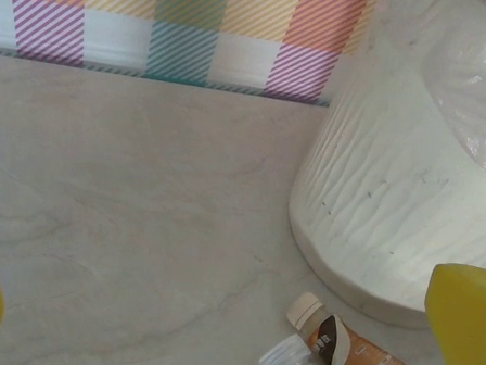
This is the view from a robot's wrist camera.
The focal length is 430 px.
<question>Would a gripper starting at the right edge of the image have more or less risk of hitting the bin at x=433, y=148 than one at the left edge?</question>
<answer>more</answer>
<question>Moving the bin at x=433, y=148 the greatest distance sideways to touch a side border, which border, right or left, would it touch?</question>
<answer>left</answer>
